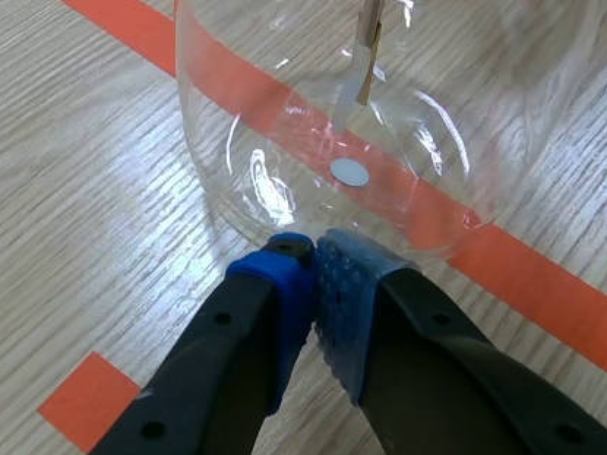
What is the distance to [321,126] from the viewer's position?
0.185 metres

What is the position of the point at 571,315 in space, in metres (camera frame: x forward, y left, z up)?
(0.155, -0.070, -0.023)

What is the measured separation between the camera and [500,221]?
0.169 m

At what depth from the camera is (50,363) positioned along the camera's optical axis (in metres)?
0.143

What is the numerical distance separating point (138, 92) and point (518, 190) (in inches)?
4.92

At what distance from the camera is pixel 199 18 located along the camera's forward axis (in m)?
0.210

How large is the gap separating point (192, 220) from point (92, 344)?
44 millimetres

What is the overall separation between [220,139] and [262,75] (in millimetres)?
31

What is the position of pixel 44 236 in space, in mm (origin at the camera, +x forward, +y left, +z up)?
(162, 75, -3)

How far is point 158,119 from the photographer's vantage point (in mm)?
185

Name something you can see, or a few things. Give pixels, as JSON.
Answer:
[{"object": "clear round glass flask", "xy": [382, 89]}]

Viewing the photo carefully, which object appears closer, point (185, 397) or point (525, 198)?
point (185, 397)

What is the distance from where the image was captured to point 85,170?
0.570 ft

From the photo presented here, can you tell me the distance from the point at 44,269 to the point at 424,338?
115mm

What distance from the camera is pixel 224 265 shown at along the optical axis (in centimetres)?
15.9

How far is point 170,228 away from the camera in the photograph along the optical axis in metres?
0.164

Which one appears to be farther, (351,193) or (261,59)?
(261,59)
